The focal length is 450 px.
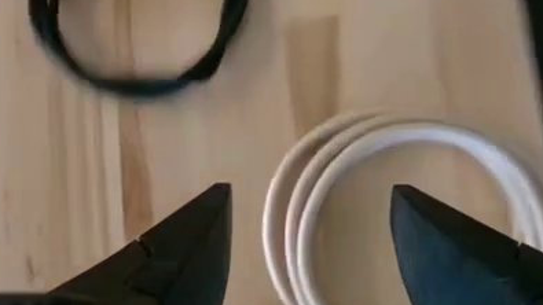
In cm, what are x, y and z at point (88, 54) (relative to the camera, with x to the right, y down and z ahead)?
(-10.3, -5.6, 24.8)

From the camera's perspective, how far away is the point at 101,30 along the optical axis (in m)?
0.25

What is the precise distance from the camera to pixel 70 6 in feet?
0.82

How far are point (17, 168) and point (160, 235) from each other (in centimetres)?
20.3

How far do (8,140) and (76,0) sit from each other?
8.8 cm

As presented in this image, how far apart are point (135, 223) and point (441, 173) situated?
0.17 m

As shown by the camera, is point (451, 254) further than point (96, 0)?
No

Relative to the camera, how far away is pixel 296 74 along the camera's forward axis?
9.69 inches

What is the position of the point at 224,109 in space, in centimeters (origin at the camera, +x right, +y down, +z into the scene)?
(-2.6, -2.4, 24.4)

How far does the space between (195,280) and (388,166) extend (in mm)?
183

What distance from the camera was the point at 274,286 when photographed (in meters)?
0.23

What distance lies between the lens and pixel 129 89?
0.23m

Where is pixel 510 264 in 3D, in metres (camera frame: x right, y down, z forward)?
(0.036, 0.017, 0.067)

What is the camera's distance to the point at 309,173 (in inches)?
9.26

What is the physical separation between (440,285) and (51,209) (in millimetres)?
217

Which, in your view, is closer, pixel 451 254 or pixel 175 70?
pixel 451 254

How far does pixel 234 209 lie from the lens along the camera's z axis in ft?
0.78

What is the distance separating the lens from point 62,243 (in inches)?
9.30

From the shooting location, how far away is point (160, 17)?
25.0 centimetres

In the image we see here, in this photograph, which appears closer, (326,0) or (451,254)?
(451,254)

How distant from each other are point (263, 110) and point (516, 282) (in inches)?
7.49
